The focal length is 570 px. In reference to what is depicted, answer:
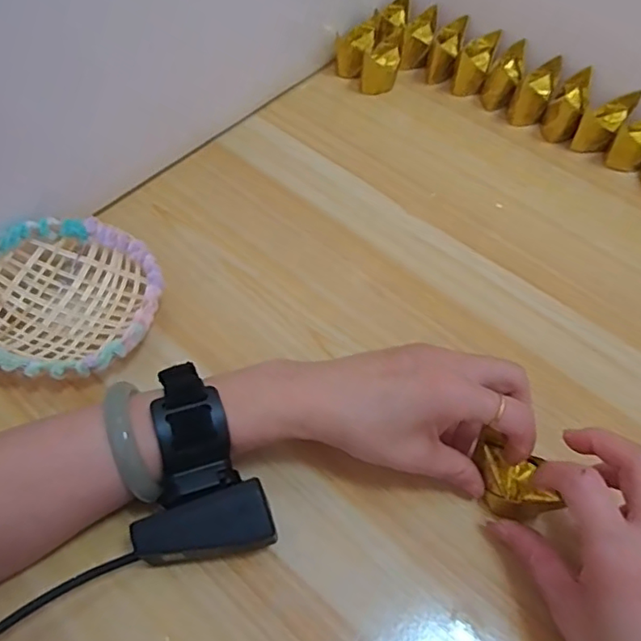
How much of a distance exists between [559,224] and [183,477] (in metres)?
0.352

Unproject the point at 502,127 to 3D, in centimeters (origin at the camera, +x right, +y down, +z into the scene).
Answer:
(16.7, -17.8, 54.0)

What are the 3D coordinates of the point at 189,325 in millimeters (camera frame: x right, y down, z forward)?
(-90, 3, 391)

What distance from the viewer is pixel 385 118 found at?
540 mm

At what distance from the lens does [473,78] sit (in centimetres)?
55.2

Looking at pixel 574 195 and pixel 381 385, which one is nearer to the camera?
pixel 381 385

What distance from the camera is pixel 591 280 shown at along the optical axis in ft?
1.442

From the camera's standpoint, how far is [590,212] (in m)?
0.486

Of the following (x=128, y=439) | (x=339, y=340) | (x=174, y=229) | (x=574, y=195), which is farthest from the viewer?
(x=574, y=195)

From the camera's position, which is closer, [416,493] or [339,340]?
[416,493]

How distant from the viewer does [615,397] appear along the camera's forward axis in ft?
1.267

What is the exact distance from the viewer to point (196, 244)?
43.3 centimetres

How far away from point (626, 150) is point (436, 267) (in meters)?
0.213

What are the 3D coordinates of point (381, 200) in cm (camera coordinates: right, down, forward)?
(4.9, -9.7, 46.8)

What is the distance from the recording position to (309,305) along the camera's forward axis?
409 millimetres

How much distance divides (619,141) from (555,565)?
1.221 feet

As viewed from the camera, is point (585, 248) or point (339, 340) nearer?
point (339, 340)

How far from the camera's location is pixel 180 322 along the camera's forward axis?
1.282 ft

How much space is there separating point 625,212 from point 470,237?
13.9 centimetres

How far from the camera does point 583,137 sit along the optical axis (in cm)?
51.4

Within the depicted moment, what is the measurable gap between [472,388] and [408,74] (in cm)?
39.6

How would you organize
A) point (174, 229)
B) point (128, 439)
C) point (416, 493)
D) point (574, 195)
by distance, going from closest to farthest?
1. point (128, 439)
2. point (416, 493)
3. point (174, 229)
4. point (574, 195)

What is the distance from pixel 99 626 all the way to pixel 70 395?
5.42 inches
